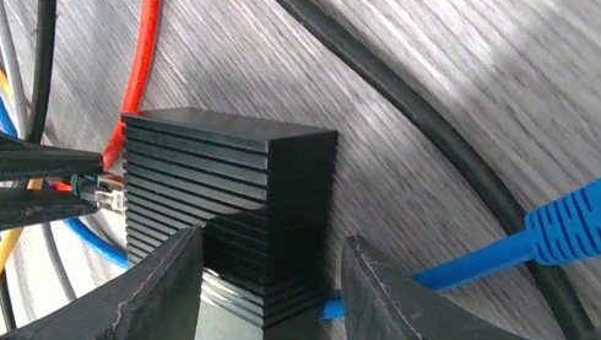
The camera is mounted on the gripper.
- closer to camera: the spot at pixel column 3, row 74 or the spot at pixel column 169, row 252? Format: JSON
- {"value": "spot at pixel column 169, row 252"}
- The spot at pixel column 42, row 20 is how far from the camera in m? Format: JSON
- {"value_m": 0.205}
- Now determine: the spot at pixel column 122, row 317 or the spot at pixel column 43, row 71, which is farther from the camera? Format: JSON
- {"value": "spot at pixel column 43, row 71"}
